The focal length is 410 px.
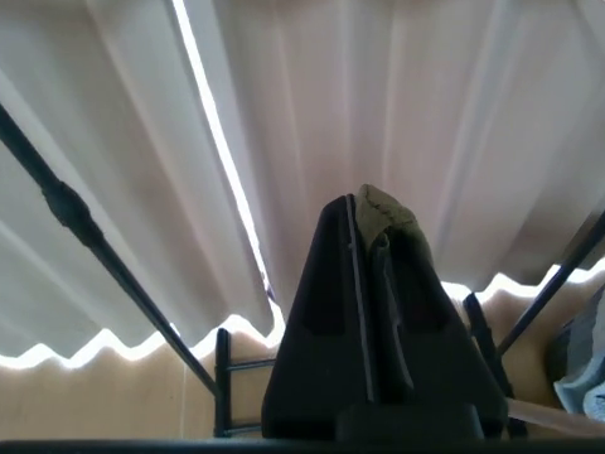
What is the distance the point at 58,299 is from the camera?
109.8 cm

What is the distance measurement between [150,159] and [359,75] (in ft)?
1.292

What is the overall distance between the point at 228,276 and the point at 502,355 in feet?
2.434

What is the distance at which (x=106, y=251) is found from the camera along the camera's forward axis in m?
0.560

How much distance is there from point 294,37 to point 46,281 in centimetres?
85.3

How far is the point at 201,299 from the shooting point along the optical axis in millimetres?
1110

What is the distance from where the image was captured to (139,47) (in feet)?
1.792

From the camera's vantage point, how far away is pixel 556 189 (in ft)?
2.877

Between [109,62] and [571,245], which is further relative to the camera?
[571,245]

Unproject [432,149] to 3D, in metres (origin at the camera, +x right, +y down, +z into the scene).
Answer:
(0.231, -0.139, 0.728)

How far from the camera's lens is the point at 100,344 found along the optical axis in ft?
4.221

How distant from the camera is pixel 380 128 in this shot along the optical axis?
0.722 m

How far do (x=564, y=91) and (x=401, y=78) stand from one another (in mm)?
283

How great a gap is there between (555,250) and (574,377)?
48.9 centimetres

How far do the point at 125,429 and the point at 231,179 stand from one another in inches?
33.00

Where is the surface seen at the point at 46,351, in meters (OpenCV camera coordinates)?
(-0.771, 0.374, 1.289)

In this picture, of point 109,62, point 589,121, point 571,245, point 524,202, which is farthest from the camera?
point 571,245

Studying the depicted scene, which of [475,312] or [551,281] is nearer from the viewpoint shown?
[551,281]

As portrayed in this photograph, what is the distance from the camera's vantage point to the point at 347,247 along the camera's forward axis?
0.097 meters

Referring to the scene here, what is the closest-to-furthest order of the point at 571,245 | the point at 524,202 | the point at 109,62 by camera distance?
the point at 109,62, the point at 524,202, the point at 571,245

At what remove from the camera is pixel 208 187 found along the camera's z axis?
749 mm

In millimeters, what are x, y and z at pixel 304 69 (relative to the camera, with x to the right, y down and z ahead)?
(2, -230, 607)
